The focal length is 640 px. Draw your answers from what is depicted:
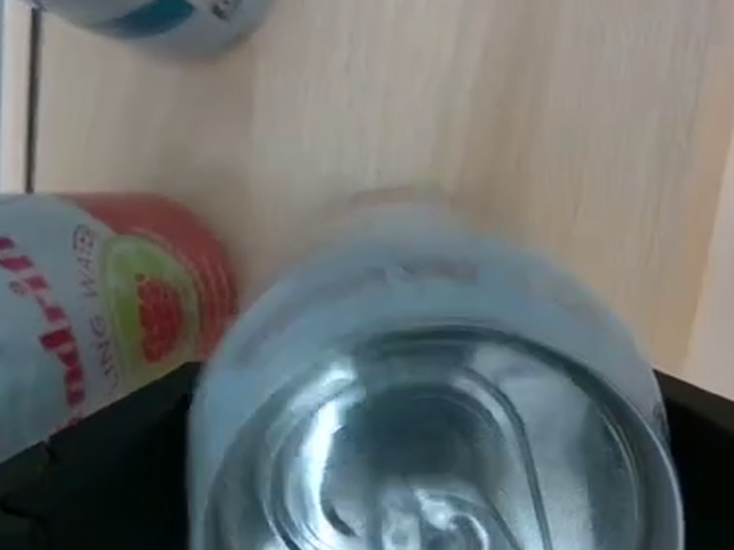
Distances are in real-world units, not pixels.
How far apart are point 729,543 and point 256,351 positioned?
0.06 metres

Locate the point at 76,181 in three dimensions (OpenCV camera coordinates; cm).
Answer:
(-8.8, -2.9, 19.3)

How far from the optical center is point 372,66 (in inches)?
6.99

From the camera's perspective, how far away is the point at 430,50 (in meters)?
0.17

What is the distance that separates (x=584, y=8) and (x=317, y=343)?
0.452 ft

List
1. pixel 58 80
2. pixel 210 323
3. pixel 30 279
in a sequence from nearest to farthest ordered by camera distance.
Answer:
pixel 30 279 < pixel 210 323 < pixel 58 80

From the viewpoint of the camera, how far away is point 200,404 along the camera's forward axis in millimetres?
80

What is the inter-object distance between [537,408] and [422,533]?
0.02 m

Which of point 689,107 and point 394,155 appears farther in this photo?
point 689,107

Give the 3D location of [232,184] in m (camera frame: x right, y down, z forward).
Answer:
(-0.040, -0.026, 0.187)

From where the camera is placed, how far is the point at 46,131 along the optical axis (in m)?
0.19

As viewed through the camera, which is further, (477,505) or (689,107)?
(689,107)

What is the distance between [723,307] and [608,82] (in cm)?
9.6

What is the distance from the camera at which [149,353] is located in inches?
5.33

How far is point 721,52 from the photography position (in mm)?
205

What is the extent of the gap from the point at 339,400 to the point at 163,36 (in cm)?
12.7

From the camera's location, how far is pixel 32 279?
109 mm

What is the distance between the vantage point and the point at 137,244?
0.14 metres

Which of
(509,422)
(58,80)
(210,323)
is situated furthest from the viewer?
(58,80)

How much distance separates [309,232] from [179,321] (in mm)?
51

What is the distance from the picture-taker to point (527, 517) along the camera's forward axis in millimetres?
74

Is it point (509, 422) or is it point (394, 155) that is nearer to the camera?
point (509, 422)

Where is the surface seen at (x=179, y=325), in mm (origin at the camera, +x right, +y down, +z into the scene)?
(-44, 12, 150)
